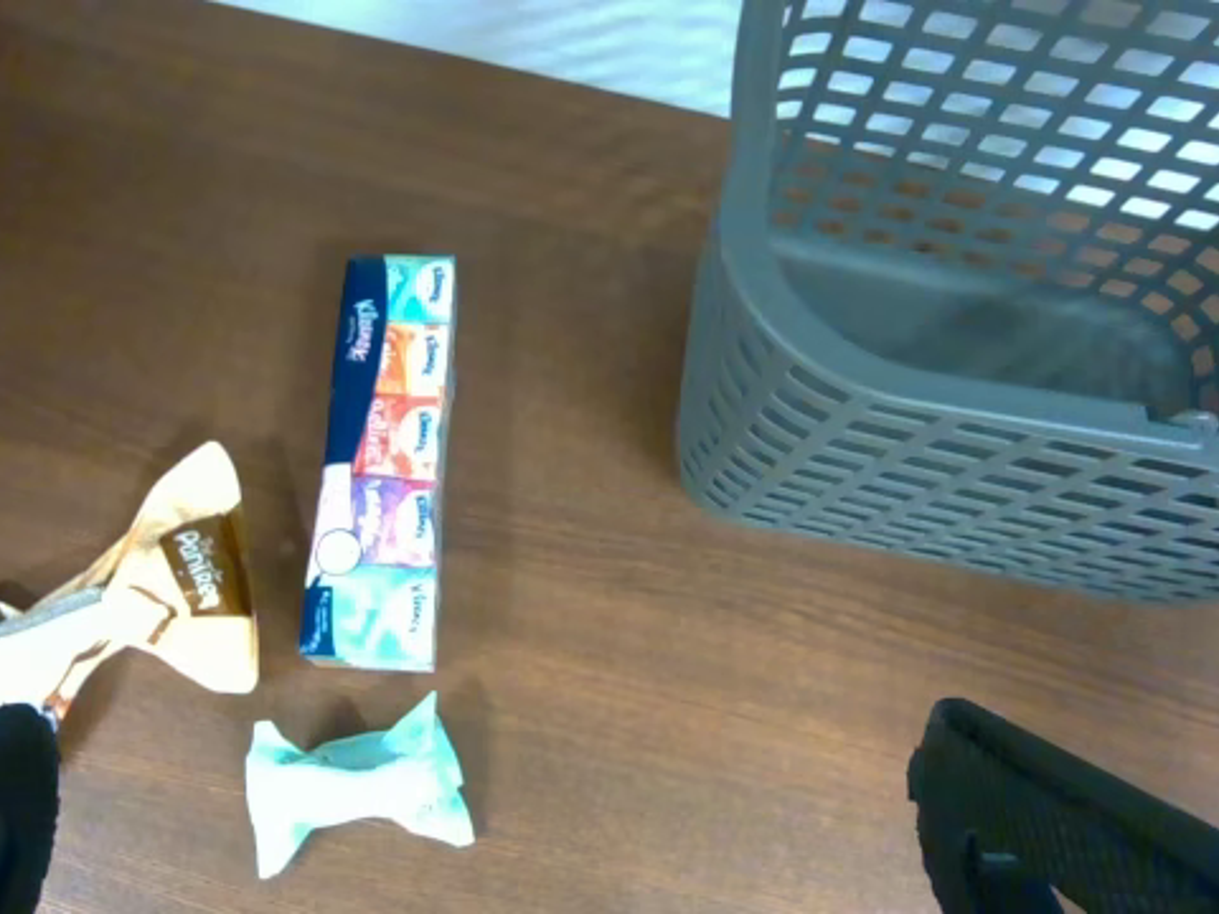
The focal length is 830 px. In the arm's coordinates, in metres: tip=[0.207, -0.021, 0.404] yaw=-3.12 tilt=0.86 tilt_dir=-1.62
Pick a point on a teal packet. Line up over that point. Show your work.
Teal packet: pixel (379, 775)
Where the gripper would land: (458, 793)
Offset right in the image ~ -0.042 m
Offset up in the image ~ 0.008 m
Image right, in the arm's axes = (cos(yaw), sin(yaw)) = (cos(-3.12), sin(-3.12)) = (-1.000, -0.022)
Image up, in the arm's axes = (-sin(yaw), cos(yaw)) = (0.022, -1.000)
Move = offset right * image right + offset up * image up = -0.042 * (-1.000, -0.022) + 0.008 * (0.022, -1.000) = (0.042, -0.007) m
Target = tip + move = (0.207, -0.021) + (0.042, -0.007) = (0.249, -0.028) m
Distance to move = sqrt(0.042**2 + (-0.007)**2) = 0.043 m
Already lined up (within 0.02 m)? 0.043 >= 0.02, so no
